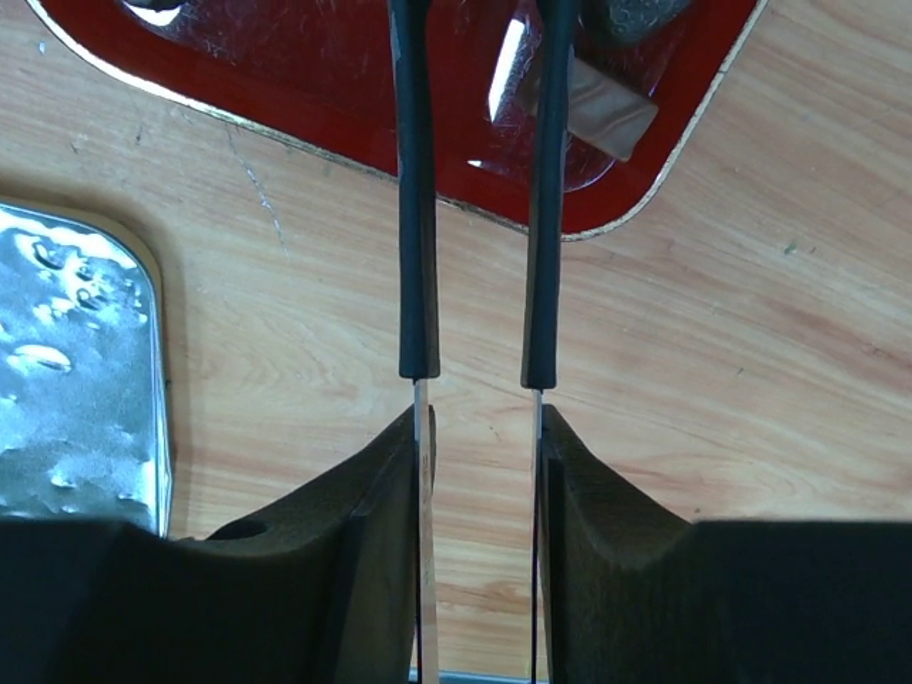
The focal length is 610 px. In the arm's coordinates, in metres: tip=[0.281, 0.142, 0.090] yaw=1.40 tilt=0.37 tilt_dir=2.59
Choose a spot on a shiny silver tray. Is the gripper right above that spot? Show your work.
Shiny silver tray: pixel (36, 374)
Spot straight below the gripper: (460, 290)
Offset right in the picture ~ -0.145 m
Offset up in the picture ~ -0.021 m
Picture right, in the arm's axes = (cos(yaw), sin(yaw)) = (cos(1.40), sin(1.40)) = (0.170, 0.985)
Picture up, in the arm's axes = (-sin(yaw), cos(yaw)) = (-0.985, 0.170)
Move = offset right * picture right + offset up * picture up = -0.145 * (0.170, 0.985) + (-0.021) * (-0.985, 0.170) = (-0.004, -0.146) m
Target = tip + move = (0.281, 0.142) + (-0.004, -0.146) = (0.277, -0.004) m
Distance to move = sqrt((-0.004)**2 + (-0.146)**2) = 0.146 m
Lined up (within 0.02 m)? 0.146 >= 0.02, so no
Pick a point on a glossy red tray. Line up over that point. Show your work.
Glossy red tray: pixel (271, 63)
Spot straight below the gripper: (460, 290)
Offset right in the picture ~ -0.049 m
Offset up in the picture ~ 0.074 m
Picture right, in the arm's axes = (cos(yaw), sin(yaw)) = (cos(1.40), sin(1.40)) = (0.170, 0.985)
Picture up, in the arm's axes = (-sin(yaw), cos(yaw)) = (-0.985, 0.170)
Move = offset right * picture right + offset up * picture up = -0.049 * (0.170, 0.985) + 0.074 * (-0.985, 0.170) = (-0.081, -0.036) m
Target = tip + move = (0.281, 0.142) + (-0.081, -0.036) = (0.200, 0.106) m
Distance to move = sqrt((-0.081)**2 + (-0.036)**2) = 0.089 m
Lined up already (within 0.02 m)? 0.089 >= 0.02, so no
